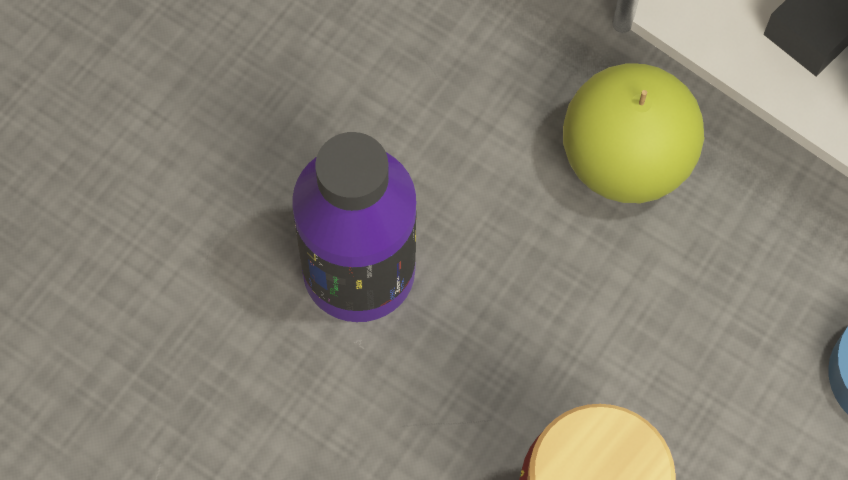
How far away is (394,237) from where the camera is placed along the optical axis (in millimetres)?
706

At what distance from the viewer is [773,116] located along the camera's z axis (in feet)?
2.67

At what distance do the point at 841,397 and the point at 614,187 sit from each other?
0.14 m

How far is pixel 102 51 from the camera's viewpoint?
0.83m

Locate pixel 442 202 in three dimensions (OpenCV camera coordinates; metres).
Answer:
(0.009, -0.018, 0.802)

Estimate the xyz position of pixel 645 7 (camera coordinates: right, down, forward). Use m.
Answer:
(0.111, -0.117, 0.836)

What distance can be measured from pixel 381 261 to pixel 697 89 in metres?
0.21

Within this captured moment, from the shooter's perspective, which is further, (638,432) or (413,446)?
(413,446)

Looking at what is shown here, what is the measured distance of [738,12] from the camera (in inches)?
32.89

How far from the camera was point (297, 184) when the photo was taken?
71.5 cm

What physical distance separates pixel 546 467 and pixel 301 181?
6.43 inches

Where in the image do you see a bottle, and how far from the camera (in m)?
(356,228), 0.696 m

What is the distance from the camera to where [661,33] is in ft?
2.72

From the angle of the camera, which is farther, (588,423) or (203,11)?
(203,11)

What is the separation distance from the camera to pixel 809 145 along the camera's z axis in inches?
31.92

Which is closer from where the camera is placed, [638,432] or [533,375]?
[638,432]

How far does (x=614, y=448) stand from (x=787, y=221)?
0.645 feet

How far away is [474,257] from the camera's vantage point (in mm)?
791
